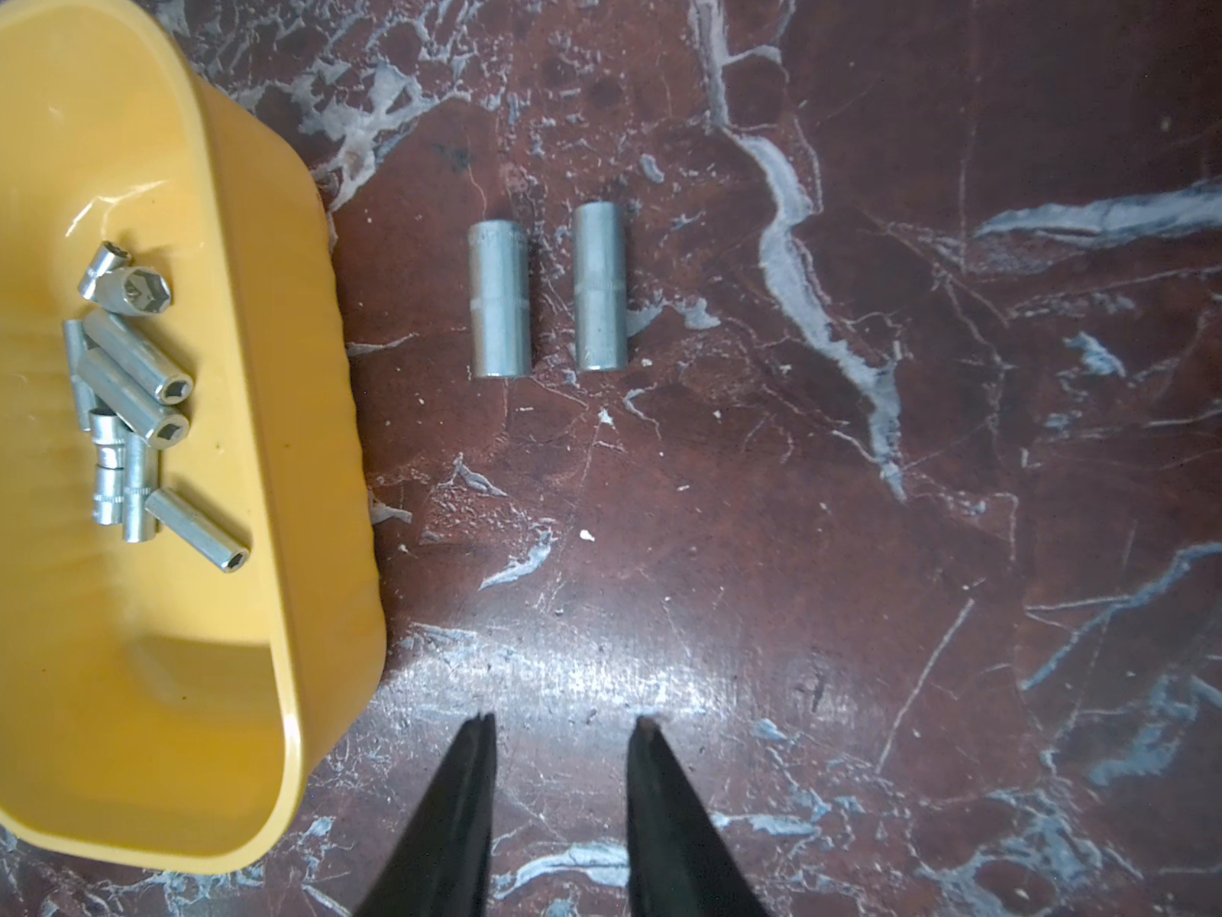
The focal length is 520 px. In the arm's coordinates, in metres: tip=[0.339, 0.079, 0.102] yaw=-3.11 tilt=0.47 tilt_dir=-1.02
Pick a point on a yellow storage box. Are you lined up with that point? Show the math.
Yellow storage box: at (32, 675)
Where the gripper would land: (622, 586)
Gap right in the picture ≈ -0.235 m
Gap up in the picture ≈ -0.042 m
Picture right, in the arm's axes = (cos(yaw), sin(yaw)) = (cos(-3.11), sin(-3.11)) = (-1.000, -0.032)
Picture up, in the arm's axes = (-sin(yaw), cos(yaw)) = (0.032, -1.000)
Move = gap right × picture right + gap up × picture up = -0.235 × (-1.000, -0.032) + (-0.042) × (0.032, -1.000) = (0.234, 0.050) m
Goal = tip + move = (0.339, 0.079) + (0.234, 0.050) = (0.573, 0.129) m
Length of the move = √(0.234² + 0.050²) = 0.239 m
Lined up (within 0.02 m)? 0.239 ≥ 0.02, so no
